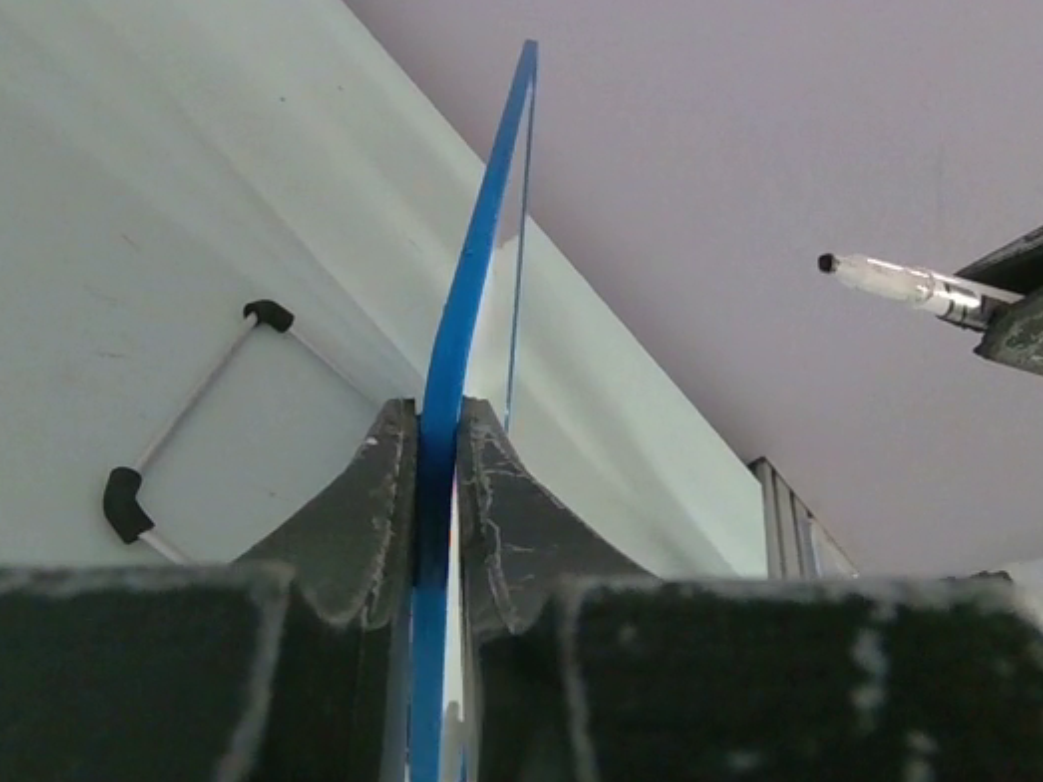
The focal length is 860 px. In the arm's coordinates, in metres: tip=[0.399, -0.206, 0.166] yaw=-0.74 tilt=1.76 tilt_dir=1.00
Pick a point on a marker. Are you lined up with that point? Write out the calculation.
Marker: at (952, 298)
Spot straight below the gripper: (9, 771)
Offset right in the picture ≈ 0.103 m
Offset up in the picture ≈ 0.060 m
Picture right, in the arm's axes = (cos(yaw), sin(yaw)) = (cos(-0.74), sin(-0.74)) = (0.738, -0.674)
Picture up, in the arm's axes = (-sin(yaw), cos(yaw)) = (0.674, 0.738)
Move = offset right × picture right + offset up × picture up = 0.103 × (0.738, -0.674) + 0.060 × (0.674, 0.738) = (0.116, -0.025) m
Target = tip + move = (0.399, -0.206) + (0.116, -0.025) = (0.515, -0.231) m
Length of the move = √(0.116² + (-0.025)²) = 0.119 m
Lined up (within 0.02 m)? 0.119 ≥ 0.02, so no
